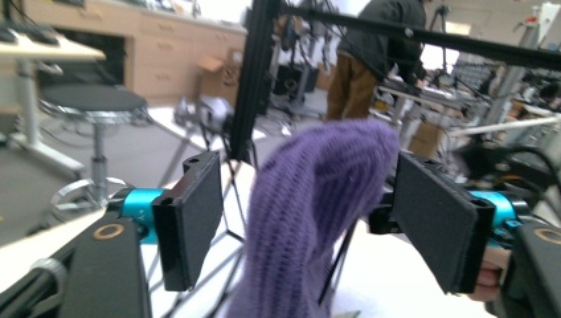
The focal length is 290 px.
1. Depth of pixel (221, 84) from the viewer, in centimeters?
approximately 269.9 cm
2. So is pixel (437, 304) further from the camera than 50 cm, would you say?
nope
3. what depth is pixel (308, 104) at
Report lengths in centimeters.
approximately 370.8 cm
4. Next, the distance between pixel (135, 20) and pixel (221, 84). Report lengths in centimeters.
approximately 84.1 cm
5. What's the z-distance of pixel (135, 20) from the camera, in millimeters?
approximately 2211 mm
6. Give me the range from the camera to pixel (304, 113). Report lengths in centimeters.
approximately 345.8 cm
